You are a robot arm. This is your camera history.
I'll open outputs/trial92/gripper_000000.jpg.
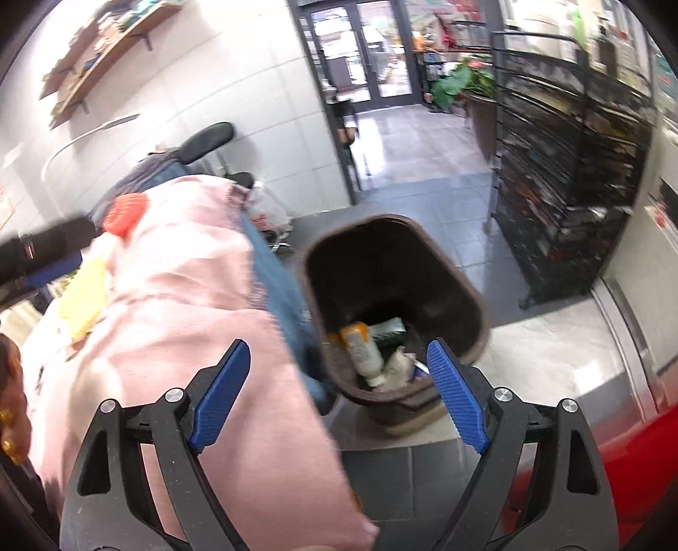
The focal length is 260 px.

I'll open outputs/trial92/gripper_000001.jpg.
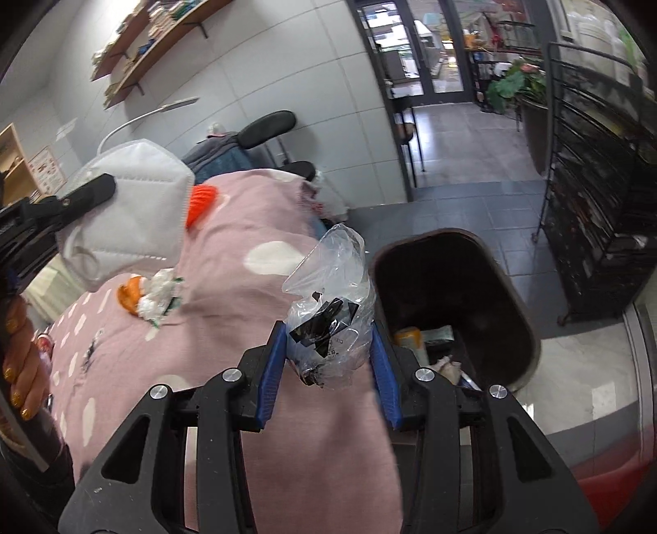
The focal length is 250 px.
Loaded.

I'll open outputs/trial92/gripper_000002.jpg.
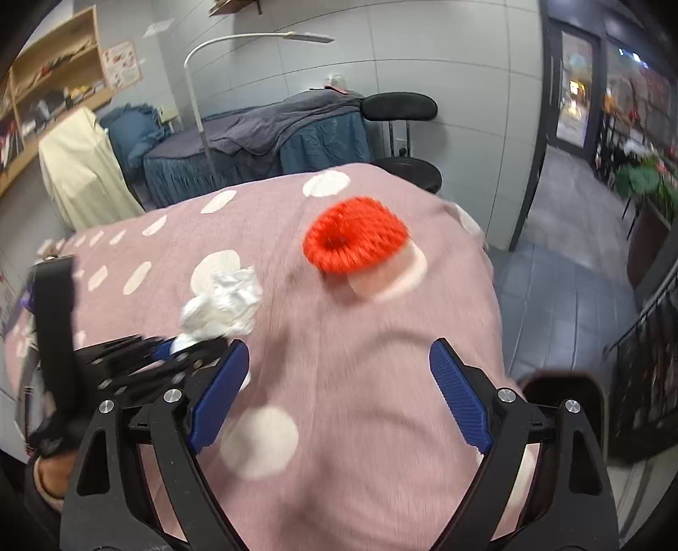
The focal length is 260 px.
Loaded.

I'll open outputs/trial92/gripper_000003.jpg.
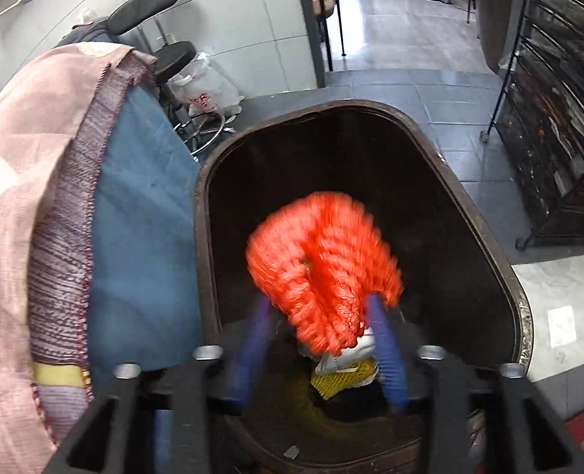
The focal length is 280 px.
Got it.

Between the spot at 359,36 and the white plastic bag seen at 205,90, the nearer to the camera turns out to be the white plastic bag seen at 205,90.
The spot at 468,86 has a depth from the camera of 39.3 inches.
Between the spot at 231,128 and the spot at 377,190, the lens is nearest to the spot at 377,190.
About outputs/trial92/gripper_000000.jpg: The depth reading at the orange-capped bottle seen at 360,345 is 20.3 inches.
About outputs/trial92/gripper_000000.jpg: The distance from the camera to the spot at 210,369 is 3.3 inches.
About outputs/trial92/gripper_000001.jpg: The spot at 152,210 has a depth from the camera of 5.2 inches.
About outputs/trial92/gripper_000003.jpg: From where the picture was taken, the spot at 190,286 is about 10.2 inches away.
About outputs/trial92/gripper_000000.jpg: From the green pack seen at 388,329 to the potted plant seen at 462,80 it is 70.1 inches.
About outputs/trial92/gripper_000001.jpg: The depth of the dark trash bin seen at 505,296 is 12.2 inches.
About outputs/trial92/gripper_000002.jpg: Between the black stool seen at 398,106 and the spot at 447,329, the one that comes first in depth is the spot at 447,329.
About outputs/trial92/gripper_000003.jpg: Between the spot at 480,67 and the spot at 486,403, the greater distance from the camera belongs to the spot at 480,67.
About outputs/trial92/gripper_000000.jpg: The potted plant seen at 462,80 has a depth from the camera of 50.7 inches.
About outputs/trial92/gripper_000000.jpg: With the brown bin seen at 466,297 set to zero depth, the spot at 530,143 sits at 10.9 inches.
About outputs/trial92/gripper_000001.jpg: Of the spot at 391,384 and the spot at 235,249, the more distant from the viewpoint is the spot at 235,249.
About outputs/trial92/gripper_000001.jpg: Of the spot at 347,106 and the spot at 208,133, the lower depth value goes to the spot at 347,106.
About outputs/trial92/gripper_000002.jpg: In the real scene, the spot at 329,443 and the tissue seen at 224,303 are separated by 5.0 inches, point to point.
